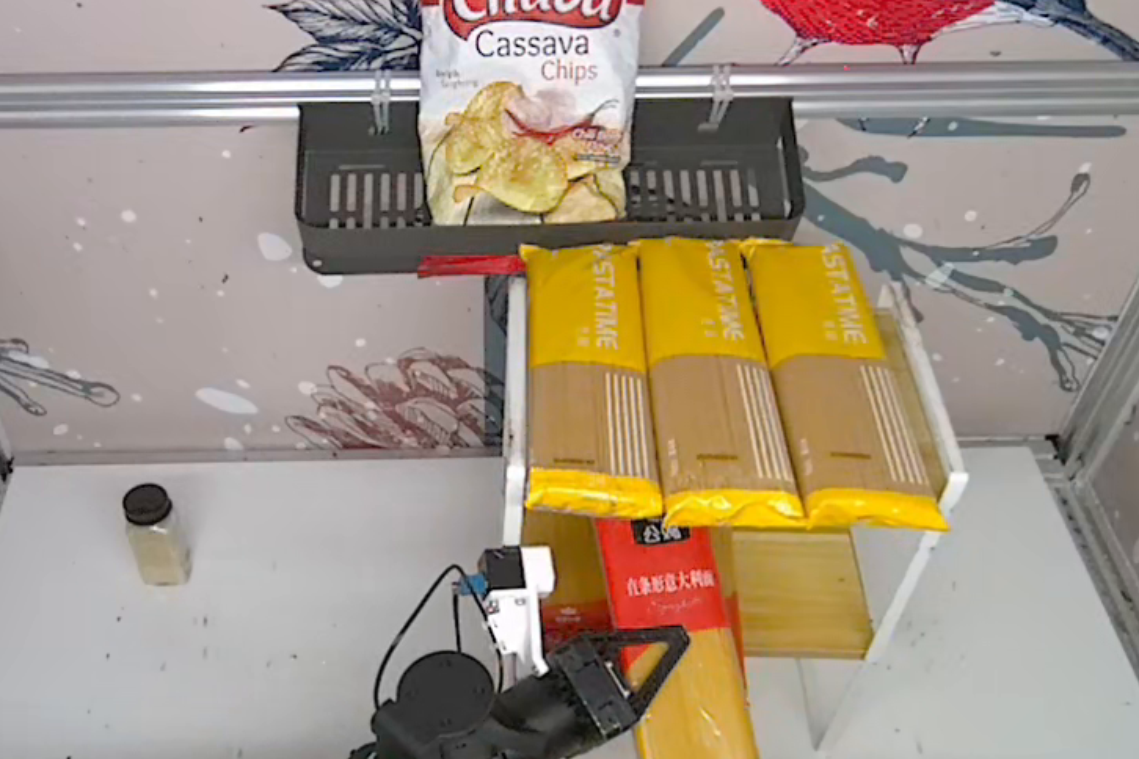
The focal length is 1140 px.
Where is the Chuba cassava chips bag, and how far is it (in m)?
(510, 141), 0.891 m
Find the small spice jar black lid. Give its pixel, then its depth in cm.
(162, 551), 108.9 cm
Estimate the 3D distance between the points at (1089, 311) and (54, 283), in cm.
103.2
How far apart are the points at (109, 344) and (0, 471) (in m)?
0.206
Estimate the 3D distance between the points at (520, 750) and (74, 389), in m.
0.738
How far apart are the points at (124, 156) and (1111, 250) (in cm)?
92.4
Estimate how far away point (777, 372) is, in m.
0.802
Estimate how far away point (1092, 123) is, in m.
1.003
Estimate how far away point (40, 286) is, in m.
1.124
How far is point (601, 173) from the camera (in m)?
0.906
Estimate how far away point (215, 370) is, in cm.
120.5
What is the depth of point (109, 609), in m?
1.107
